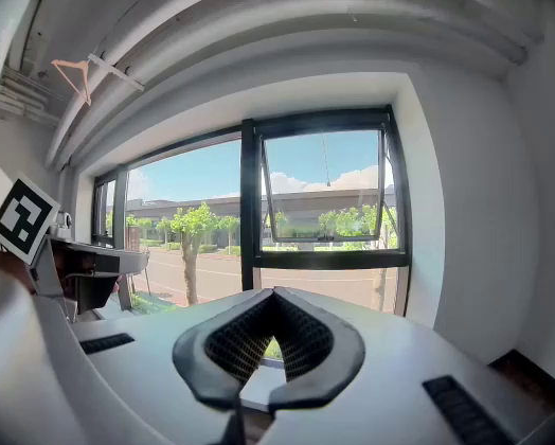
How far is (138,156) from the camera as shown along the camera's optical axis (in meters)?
1.23

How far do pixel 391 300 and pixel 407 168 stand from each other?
78.7 centimetres

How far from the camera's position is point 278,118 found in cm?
90.8

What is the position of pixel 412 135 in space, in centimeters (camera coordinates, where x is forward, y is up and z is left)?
(58.1, 41.4, -66.6)

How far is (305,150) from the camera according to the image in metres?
0.99

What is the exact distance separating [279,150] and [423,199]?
2.920 ft

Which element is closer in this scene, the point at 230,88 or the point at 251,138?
the point at 230,88

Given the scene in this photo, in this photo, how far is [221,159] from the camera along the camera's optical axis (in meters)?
1.08

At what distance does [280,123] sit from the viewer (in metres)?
0.90

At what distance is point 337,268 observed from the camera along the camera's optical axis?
84.1 centimetres

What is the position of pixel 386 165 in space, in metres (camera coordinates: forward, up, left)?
(0.881, 0.354, -0.702)

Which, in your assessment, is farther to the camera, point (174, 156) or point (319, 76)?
point (174, 156)

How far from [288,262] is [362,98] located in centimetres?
103.5

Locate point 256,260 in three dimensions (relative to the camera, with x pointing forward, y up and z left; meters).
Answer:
(0.940, -0.224, 0.122)

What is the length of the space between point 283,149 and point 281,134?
11.6 centimetres

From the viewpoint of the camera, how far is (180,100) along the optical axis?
2.446 feet

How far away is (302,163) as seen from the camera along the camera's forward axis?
1.00 meters

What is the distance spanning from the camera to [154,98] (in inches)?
30.46

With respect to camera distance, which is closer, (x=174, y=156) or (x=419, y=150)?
(x=419, y=150)

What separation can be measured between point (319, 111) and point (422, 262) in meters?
1.01

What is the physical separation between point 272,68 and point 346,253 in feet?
3.45
